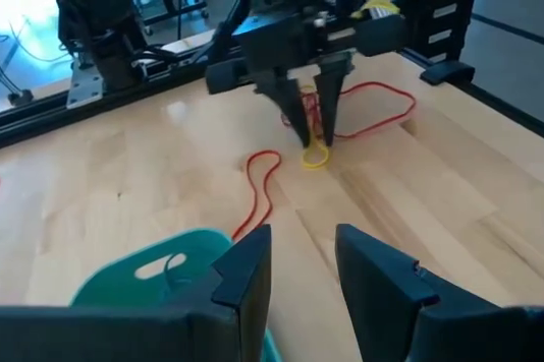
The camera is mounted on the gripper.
1. Am I supposed to move up or down in my camera frame to point at the teal basket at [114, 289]?
Down
2. lateral offset of the teal basket from the gripper fingers?
Left by 11.3 cm
3. How far ahead along the tool axis is the teal basket from the TCP?
7.6 cm
